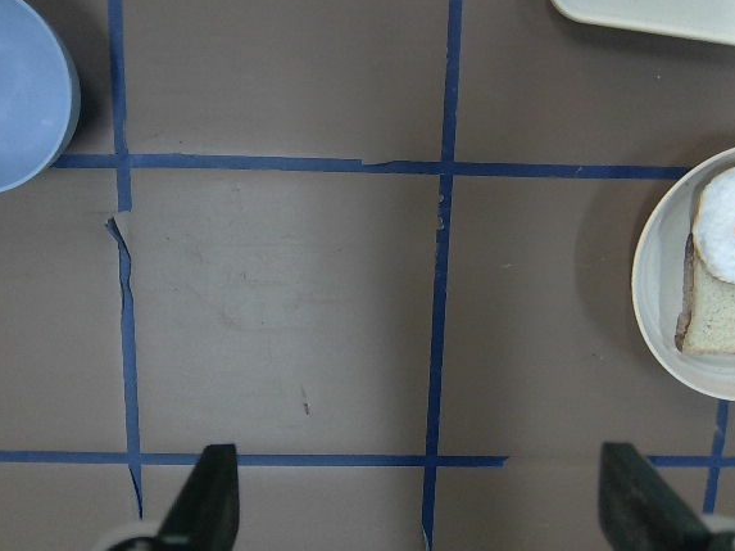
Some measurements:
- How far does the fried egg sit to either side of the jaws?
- 252 millimetres right
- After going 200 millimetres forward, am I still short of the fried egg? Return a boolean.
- true
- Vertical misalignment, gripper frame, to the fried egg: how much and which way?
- 38 millimetres up
